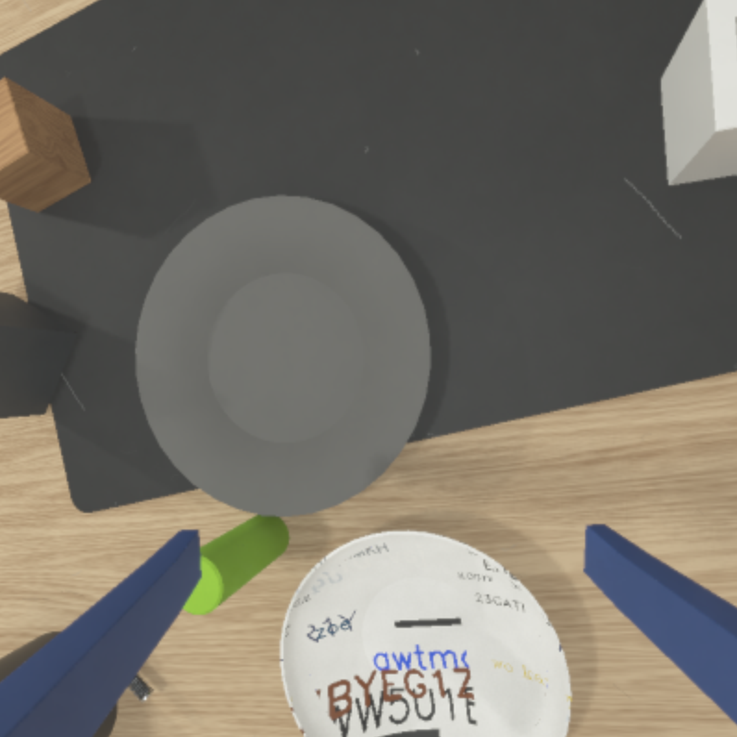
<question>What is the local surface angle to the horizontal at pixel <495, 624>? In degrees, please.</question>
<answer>About 30 degrees.</answer>
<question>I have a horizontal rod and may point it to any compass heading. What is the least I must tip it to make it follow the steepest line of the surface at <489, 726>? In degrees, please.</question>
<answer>About 35 degrees.</answer>
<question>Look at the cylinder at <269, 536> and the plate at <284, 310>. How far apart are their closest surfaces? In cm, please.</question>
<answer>About 0.4 cm.</answer>
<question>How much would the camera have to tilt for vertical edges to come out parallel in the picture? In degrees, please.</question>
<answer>About 76 degrees.</answer>
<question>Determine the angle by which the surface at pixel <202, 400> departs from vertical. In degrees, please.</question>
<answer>About 61 degrees.</answer>
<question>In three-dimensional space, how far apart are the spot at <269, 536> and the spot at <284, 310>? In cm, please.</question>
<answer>About 10.4 cm.</answer>
